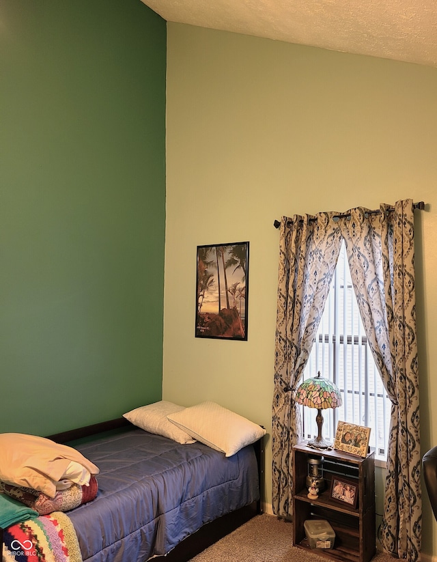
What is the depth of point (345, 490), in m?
2.814
